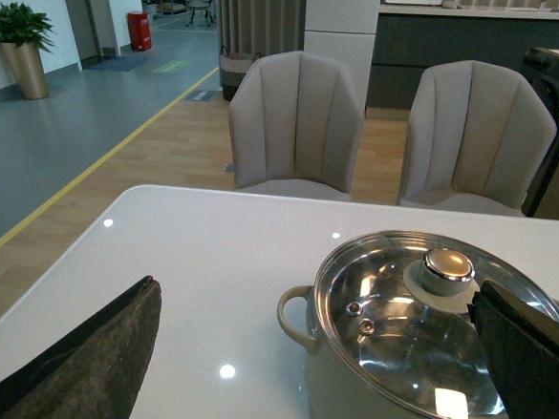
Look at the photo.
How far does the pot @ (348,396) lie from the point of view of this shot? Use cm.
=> I'd say 32.6 centimeters.
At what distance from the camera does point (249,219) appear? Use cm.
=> 76.7 centimeters, roughly.
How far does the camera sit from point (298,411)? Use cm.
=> 42.7 centimeters or so.
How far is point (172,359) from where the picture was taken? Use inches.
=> Point (172,359) sits about 19.0 inches away.
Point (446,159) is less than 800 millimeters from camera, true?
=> no
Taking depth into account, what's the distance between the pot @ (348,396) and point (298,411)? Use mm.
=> 126 millimeters
